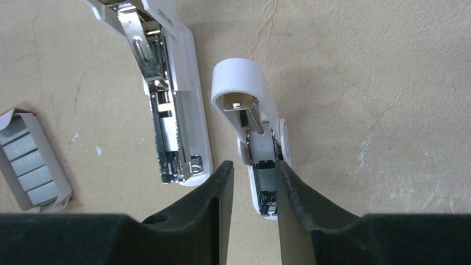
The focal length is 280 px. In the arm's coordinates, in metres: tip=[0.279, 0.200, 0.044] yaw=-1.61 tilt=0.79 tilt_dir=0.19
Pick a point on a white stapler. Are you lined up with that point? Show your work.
White stapler: pixel (243, 101)
Going straight down, the gripper lands at: (259, 161)
Error right in the picture ≈ 0.003 m
Error up in the picture ≈ 0.035 m
Picture right, in the arm's axes = (cos(yaw), sin(yaw)) = (cos(-1.61), sin(-1.61)) = (-0.039, -0.999)
Picture up, in the arm's axes = (-sin(yaw), cos(yaw)) = (0.999, -0.039)
Move = error right × picture right + error up × picture up = 0.003 × (-0.039, -0.999) + 0.035 × (0.999, -0.039) = (0.035, -0.004) m
Target = tip + move = (0.279, 0.200) + (0.035, -0.004) = (0.314, 0.196) m
Length of the move = √(0.035² + (-0.004)²) = 0.035 m
Lined up (within 0.02 m)? 0.035 ≥ 0.02, so no
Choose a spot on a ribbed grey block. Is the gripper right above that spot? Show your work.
Ribbed grey block: pixel (37, 178)
Going straight down, the gripper lands at: (259, 161)
Error right in the picture ≈ -0.176 m
Error up in the picture ≈ -0.024 m
Picture right, in the arm's axes = (cos(yaw), sin(yaw)) = (cos(-1.61), sin(-1.61)) = (-0.039, -0.999)
Picture up, in the arm's axes = (-sin(yaw), cos(yaw)) = (0.999, -0.039)
Move = error right × picture right + error up × picture up = -0.176 × (-0.039, -0.999) + (-0.024) × (0.999, -0.039) = (-0.017, 0.177) m
Target = tip + move = (0.279, 0.200) + (-0.017, 0.177) = (0.262, 0.377) m
Length of the move = √((-0.017)² + 0.177²) = 0.178 m
Lined up (within 0.02 m)? 0.178 ≥ 0.02, so no
